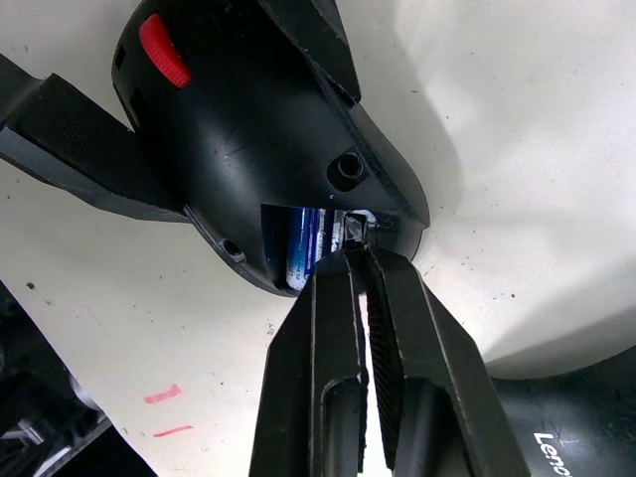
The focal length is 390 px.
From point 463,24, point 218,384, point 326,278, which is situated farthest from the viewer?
point 218,384

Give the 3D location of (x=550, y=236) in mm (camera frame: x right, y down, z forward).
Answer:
(75, 0, 123)

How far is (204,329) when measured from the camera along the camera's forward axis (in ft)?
0.529

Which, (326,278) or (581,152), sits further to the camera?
(581,152)

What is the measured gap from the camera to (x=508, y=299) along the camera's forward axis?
0.441 ft

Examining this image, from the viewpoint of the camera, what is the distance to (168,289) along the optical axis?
15.5 cm

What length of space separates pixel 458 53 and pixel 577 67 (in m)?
0.032

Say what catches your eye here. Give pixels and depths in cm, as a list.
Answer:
- small silvery receiver (354,227): 11.1 cm
- blue battery (303,243): 11.6 cm
- mouse cover (565,426): 12.8 cm

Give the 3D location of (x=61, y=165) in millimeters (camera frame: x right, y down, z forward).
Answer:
(-59, -17, 89)

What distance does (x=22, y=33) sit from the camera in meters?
0.124

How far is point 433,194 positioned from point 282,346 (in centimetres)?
7.9

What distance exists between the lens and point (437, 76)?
0.364ft

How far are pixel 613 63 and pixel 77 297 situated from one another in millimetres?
205

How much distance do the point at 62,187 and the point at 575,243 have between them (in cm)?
14.9

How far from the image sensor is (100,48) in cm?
12.3

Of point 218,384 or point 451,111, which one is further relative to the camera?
point 218,384

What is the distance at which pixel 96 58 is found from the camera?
0.125 meters

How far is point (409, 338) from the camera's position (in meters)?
0.064
